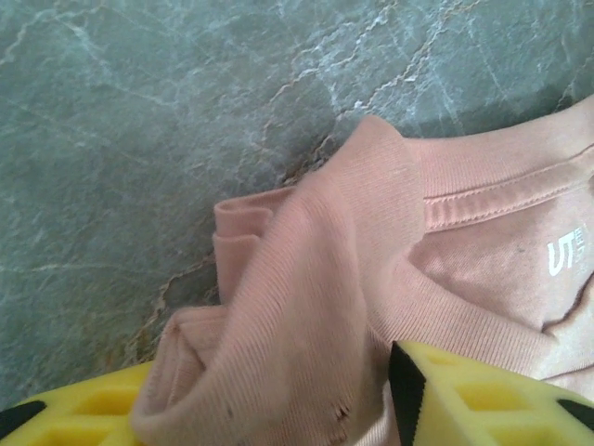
Estimate depth: the surface at (574, 48). It's roughly 14.8 centimeters from the lens.
What distance is there between the surface at (383, 37) and the surface at (557, 202)? It comes to 8.1 centimeters.
Say whether the surface at (321, 87) is located less than 25 centimeters from the camera that shot this. yep
Who's farther from the camera here, the surface at (557, 202) or the surface at (373, 207)? That's the surface at (557, 202).
What's the depth of the surface at (336, 407) in this frame? About 9.3 centimeters from the camera.
The surface at (527, 167) — depth? It's roughly 12.3 centimeters from the lens.
